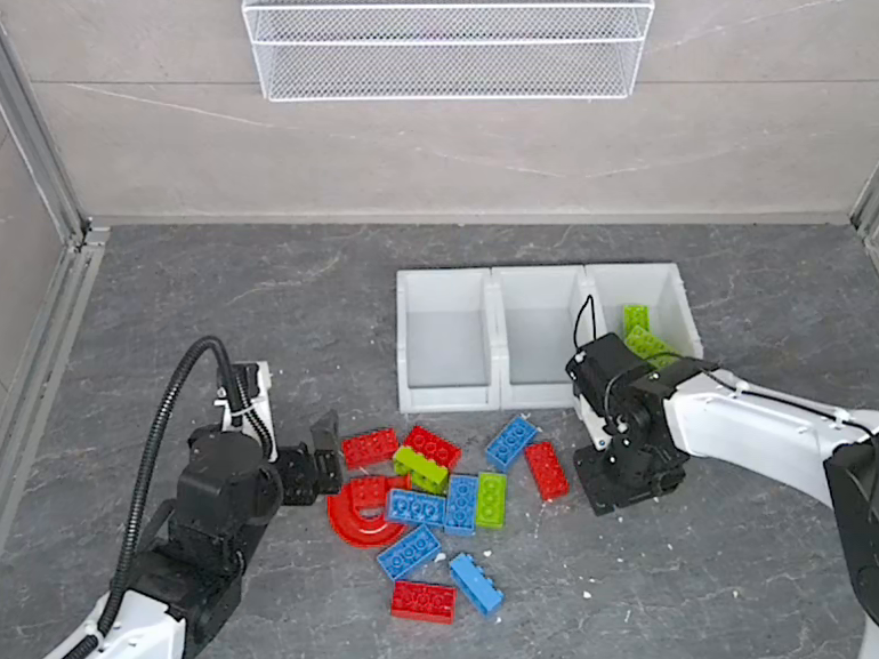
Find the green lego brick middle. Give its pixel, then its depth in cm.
(493, 489), 95.9 cm
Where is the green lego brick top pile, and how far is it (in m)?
(426, 473), 0.946 m
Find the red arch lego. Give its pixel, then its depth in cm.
(360, 514), 92.9 cm
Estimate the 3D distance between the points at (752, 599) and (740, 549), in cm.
5.3
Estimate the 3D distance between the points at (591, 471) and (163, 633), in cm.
45.8
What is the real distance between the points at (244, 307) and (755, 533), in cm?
69.7
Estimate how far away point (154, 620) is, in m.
0.581
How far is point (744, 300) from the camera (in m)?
1.148
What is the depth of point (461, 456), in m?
0.985
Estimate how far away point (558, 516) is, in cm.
94.2
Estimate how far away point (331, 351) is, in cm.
108.6
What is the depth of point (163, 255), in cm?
119.8
